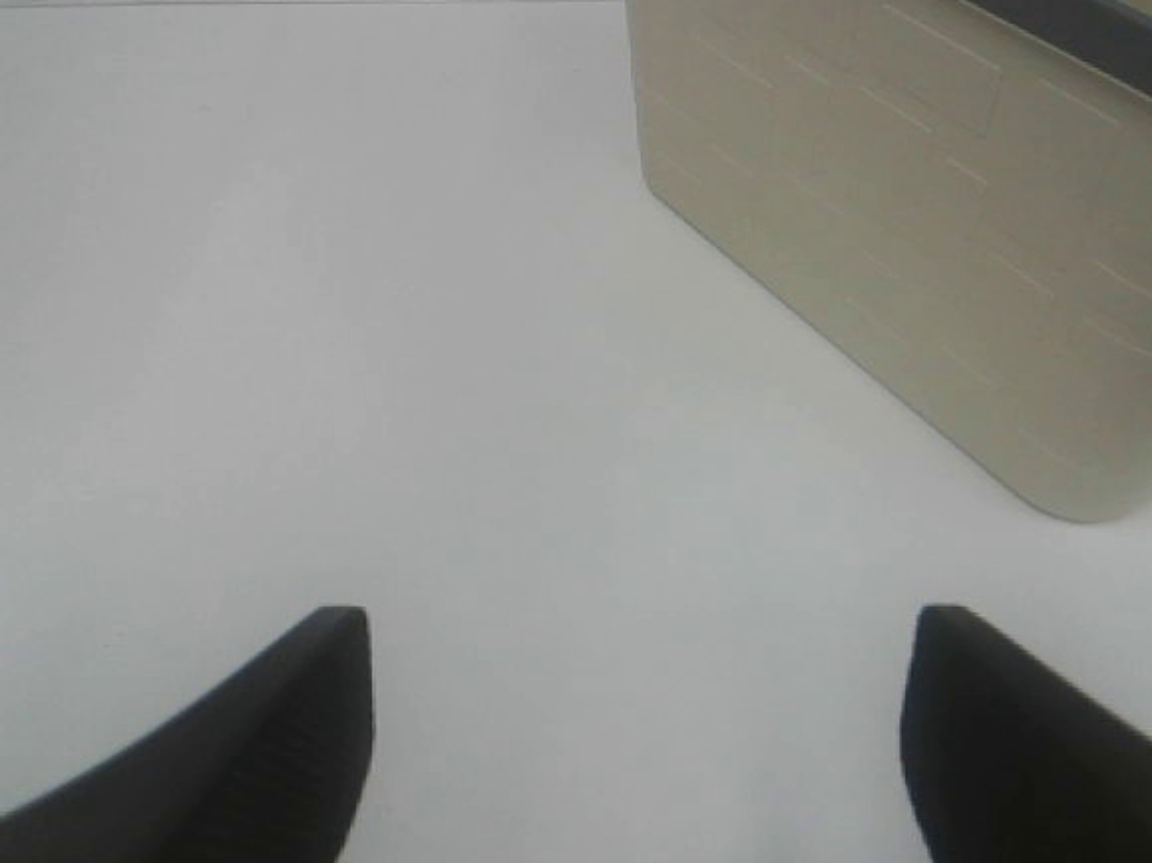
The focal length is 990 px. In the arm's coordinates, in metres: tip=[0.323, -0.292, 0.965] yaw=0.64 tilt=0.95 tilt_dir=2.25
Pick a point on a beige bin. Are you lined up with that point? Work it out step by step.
Beige bin: at (1001, 179)
Spot straight below the gripper: below the picture
Error right in the picture ≈ 0.121 m
Error up in the picture ≈ 0.211 m
Picture right, in the arm's axes = (cos(yaw), sin(yaw)) = (cos(0.64), sin(0.64)) = (0.802, 0.597)
Picture up, in the arm's axes = (-sin(yaw), cos(yaw)) = (-0.597, 0.802)
Move = error right × picture right + error up × picture up = 0.121 × (0.802, 0.597) + 0.211 × (-0.597, 0.802) = (-0.029, 0.241) m
New position = tip + move = (0.323, -0.292) + (-0.029, 0.241) = (0.294, -0.051) m
Length of the move = √((-0.029)² + 0.241²) = 0.243 m
Lined up (within 0.02 m)? 0.243 ≥ 0.02, so no
